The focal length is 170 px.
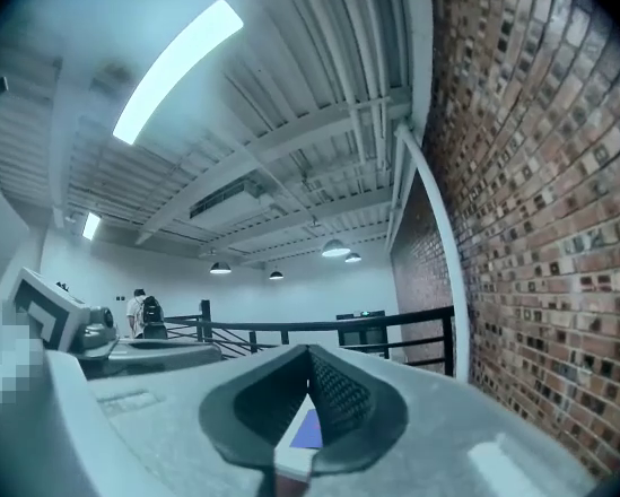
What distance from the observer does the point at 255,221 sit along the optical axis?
12.647 ft

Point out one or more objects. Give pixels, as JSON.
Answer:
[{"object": "purple notebook", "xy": [307, 430]}]

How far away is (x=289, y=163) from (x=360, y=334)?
637.1 cm

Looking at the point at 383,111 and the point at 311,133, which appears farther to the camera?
the point at 311,133

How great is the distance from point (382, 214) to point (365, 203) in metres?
1.402

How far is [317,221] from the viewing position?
9.949 feet

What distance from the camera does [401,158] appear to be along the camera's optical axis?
1628 mm

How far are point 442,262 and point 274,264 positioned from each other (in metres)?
5.602

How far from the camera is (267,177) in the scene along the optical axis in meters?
2.409

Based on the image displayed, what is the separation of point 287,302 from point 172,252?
13.534 ft

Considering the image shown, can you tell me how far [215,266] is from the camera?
3778 mm

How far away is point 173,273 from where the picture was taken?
3930mm

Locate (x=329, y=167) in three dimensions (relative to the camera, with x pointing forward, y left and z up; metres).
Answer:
(2.250, -0.263, 1.117)

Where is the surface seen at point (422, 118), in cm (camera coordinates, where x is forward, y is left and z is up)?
(105.8, -90.5, 107.0)

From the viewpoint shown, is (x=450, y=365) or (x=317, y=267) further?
(x=317, y=267)

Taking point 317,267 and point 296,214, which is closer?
point 296,214

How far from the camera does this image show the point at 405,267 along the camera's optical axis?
11.301 feet

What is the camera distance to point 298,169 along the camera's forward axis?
238.9 cm
